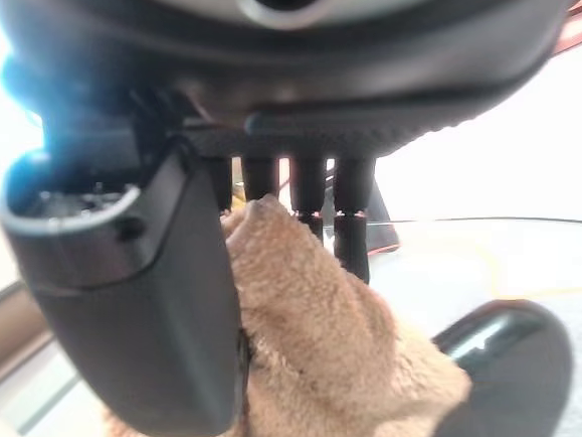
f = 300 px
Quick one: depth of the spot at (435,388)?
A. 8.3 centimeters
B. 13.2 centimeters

A

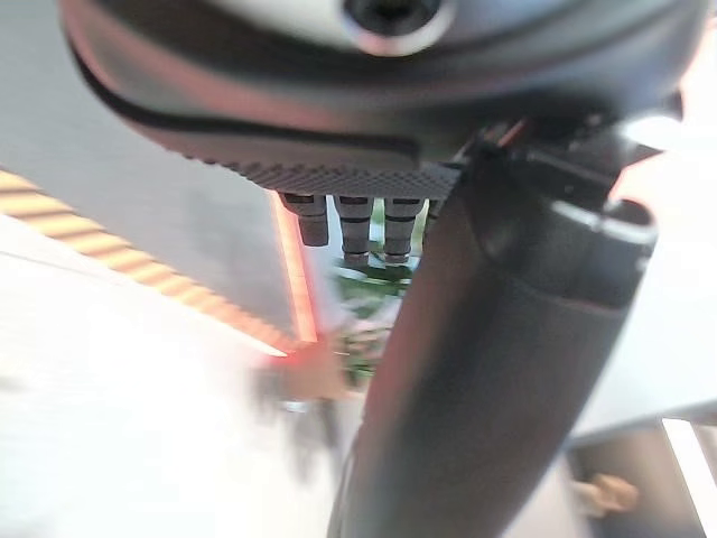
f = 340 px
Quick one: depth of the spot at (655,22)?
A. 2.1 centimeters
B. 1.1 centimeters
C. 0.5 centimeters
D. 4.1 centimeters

D

